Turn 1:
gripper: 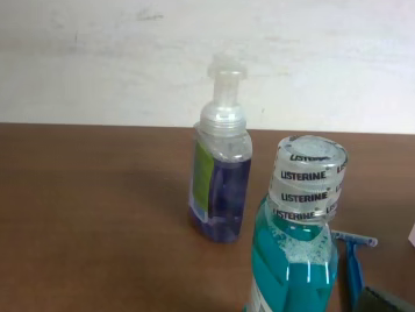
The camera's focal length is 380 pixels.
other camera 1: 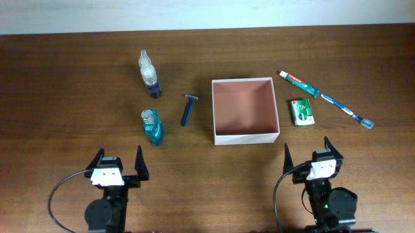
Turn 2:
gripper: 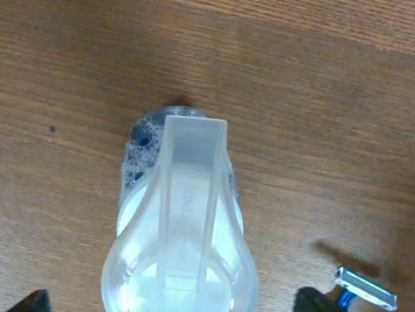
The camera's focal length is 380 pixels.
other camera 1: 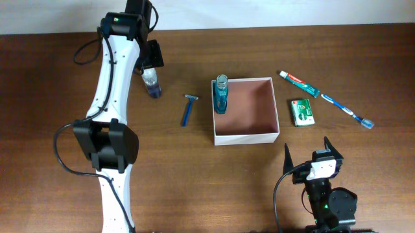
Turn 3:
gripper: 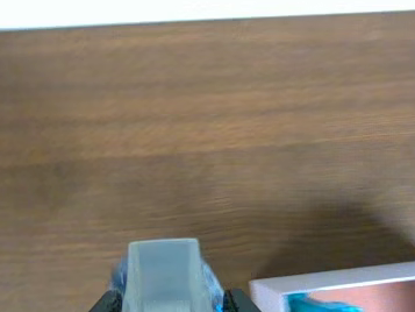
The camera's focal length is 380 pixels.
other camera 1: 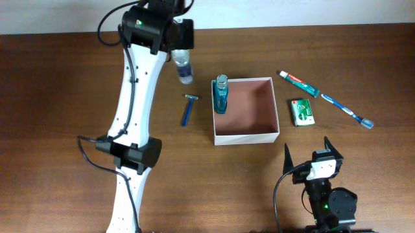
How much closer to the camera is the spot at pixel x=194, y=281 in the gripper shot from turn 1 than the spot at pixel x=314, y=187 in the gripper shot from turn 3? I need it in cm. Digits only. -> 6.6
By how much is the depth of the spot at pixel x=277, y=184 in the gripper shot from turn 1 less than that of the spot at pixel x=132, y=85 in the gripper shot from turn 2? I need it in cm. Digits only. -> 5.8
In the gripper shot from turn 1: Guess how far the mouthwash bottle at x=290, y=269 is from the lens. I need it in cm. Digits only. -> 17.3
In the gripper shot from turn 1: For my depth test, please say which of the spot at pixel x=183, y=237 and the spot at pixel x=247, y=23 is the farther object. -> spot at pixel x=247, y=23
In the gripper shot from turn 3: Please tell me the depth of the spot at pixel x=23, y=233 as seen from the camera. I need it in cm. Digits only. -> 34.9
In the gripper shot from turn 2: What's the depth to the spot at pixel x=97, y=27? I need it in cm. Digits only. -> 23.4
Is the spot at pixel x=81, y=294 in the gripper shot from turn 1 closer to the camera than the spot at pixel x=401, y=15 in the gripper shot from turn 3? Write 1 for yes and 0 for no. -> 1
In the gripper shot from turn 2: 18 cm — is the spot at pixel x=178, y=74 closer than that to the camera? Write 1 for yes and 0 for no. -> 0
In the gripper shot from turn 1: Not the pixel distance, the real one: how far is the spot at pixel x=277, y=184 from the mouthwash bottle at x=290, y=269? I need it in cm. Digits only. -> 3.9
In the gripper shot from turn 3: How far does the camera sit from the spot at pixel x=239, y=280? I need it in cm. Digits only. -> 36.5
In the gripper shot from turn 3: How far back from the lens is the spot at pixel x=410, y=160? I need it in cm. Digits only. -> 41.6
